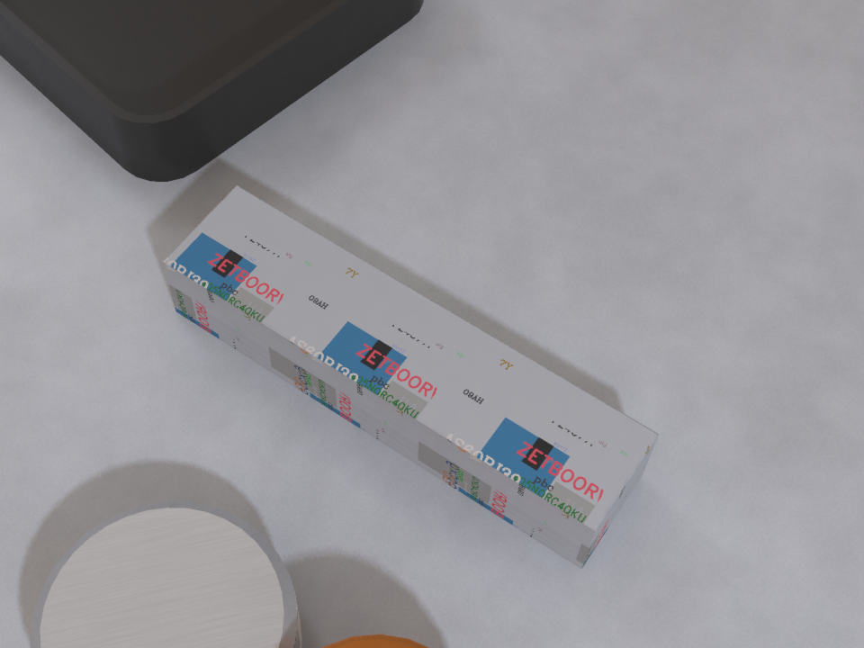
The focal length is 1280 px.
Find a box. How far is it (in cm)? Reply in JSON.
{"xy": [411, 373], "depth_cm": 45.6}
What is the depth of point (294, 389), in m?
0.493
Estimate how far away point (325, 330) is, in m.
0.464
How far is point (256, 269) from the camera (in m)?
0.477
